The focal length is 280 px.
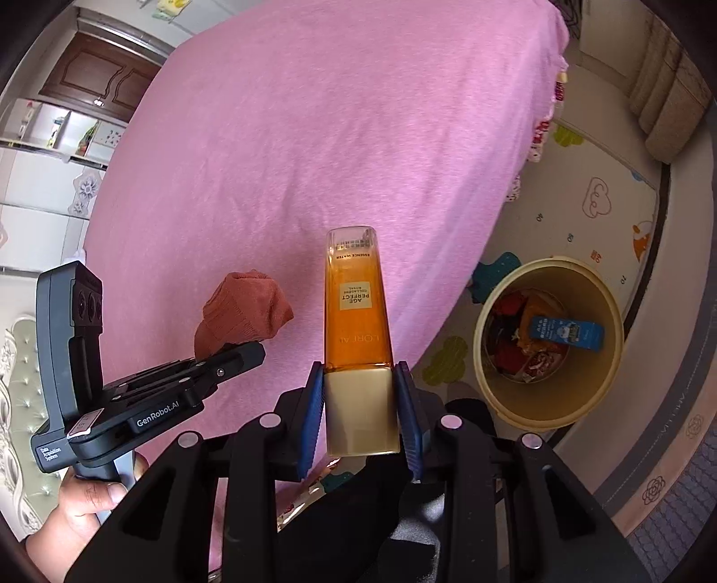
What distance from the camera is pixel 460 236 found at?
0.309 m

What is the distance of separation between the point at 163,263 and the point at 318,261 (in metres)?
0.360

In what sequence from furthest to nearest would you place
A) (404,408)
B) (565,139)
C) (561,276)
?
1. (565,139)
2. (561,276)
3. (404,408)

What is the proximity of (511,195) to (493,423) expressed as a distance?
529mm

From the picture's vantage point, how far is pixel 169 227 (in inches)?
16.08

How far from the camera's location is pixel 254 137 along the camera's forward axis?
0.309 metres

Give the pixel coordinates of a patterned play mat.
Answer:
[596, 206]

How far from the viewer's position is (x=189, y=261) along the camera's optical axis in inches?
14.29

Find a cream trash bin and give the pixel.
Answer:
[605, 386]

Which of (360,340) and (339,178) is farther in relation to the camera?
(339,178)

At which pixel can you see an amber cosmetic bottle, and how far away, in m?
[359, 310], 0.128 m

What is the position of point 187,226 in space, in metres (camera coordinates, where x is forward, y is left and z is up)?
(0.376, 0.278, 0.122)

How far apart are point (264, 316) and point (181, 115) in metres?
0.684

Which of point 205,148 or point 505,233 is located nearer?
point 205,148

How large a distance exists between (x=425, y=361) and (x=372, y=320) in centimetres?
62.1

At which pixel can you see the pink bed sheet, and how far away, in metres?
[314,135], 0.256 metres

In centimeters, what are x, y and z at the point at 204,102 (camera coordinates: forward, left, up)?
(41.5, 33.6, 43.7)

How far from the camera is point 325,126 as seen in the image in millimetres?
250

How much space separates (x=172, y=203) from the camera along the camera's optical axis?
415 mm

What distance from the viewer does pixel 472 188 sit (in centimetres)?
24.1

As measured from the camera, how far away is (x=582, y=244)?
52.7 cm
